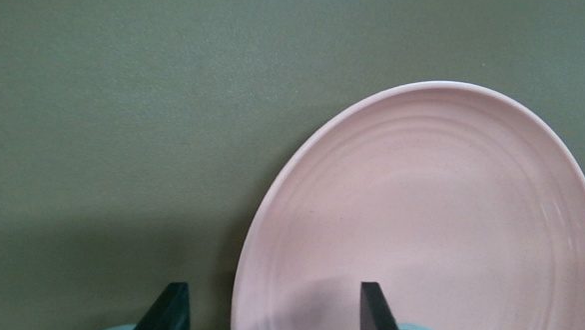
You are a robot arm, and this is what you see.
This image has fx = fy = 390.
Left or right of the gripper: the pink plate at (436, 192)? right
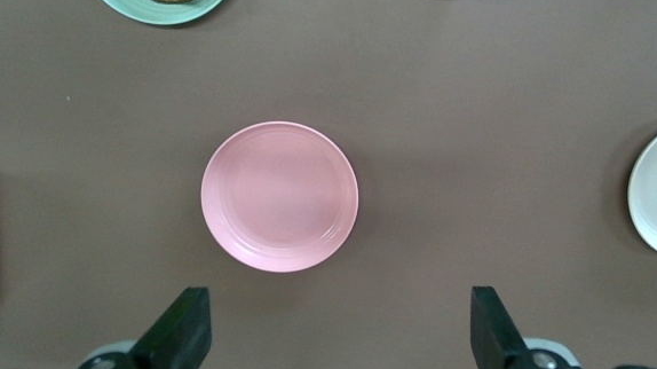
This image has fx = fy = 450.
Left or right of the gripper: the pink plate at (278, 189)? left
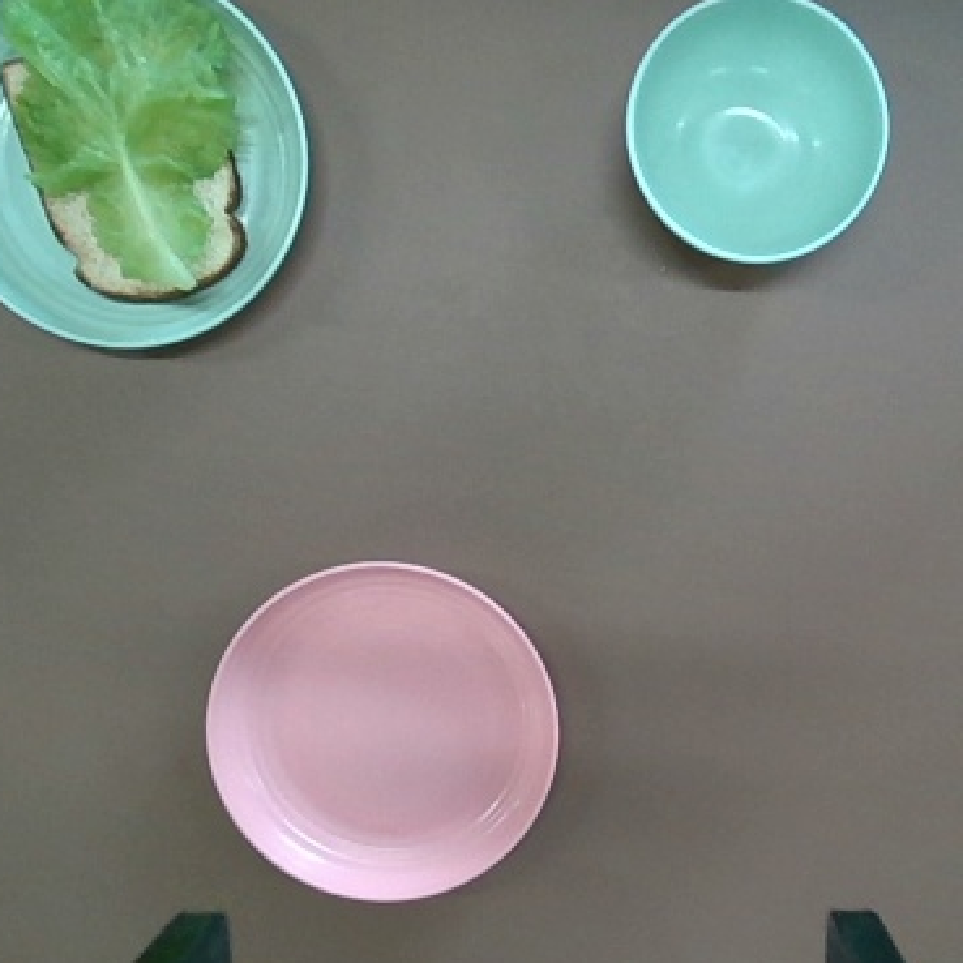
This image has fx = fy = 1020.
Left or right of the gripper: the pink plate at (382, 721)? left
